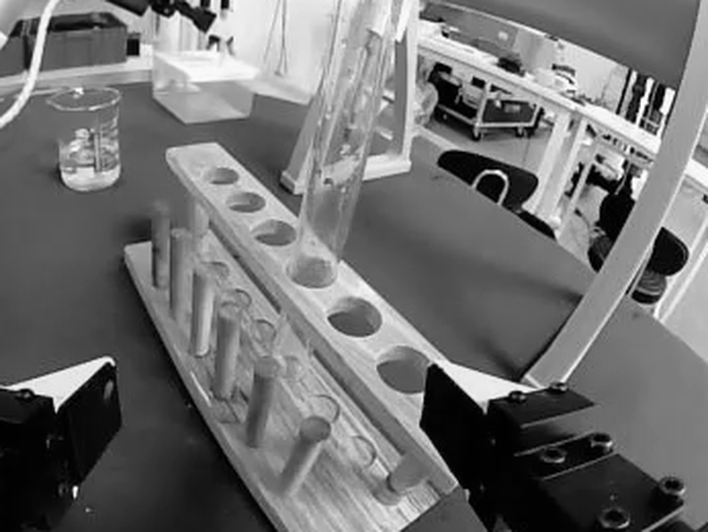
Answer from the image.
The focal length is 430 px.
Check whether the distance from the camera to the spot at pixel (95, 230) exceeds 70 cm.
nope

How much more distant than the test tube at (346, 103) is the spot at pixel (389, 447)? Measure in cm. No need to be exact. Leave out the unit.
7

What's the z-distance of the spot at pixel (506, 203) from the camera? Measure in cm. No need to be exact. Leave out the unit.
121

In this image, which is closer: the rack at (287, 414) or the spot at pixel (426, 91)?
rack at (287, 414)

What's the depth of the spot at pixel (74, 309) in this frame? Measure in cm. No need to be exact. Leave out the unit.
23

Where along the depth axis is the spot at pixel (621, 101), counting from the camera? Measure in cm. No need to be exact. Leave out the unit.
455

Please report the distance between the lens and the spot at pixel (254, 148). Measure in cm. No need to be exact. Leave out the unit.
46

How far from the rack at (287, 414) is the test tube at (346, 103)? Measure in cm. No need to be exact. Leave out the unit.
15

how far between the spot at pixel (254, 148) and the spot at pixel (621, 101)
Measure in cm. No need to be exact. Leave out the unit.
580

